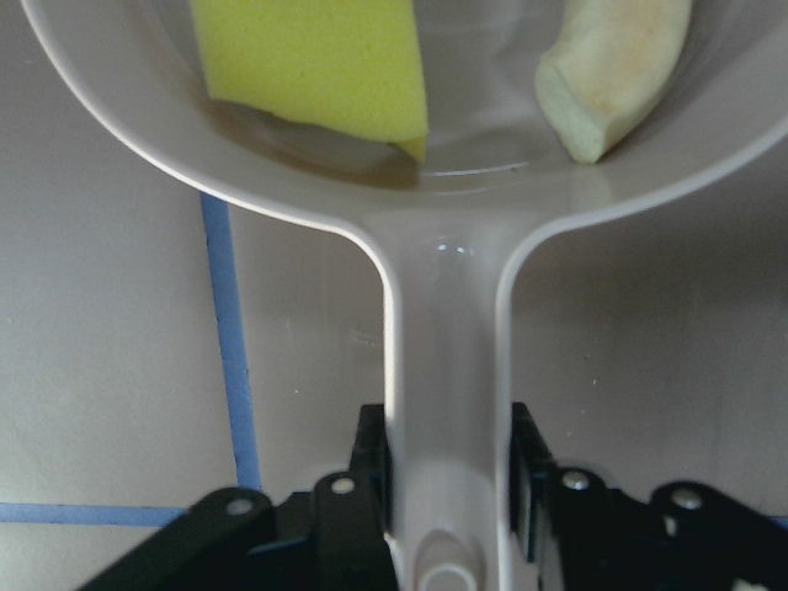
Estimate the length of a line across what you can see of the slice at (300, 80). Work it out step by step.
True size ≈ 6.6 cm
Opposite edges: (206, 80), (422, 80)
Size in the image = 422 − 206 = 216 px
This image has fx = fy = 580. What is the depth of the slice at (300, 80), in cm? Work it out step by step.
Distance = focal length × true size ÷ size in the image = 580 × 6.6 ÷ 216 = 17.7 cm
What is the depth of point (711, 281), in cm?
20.6
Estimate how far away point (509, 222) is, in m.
0.142
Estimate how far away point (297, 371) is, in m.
0.226
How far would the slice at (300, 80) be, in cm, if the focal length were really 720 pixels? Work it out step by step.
Distance = focal length × true size ÷ size in the image = 720 × 6.6 ÷ 216 = 22.0 cm
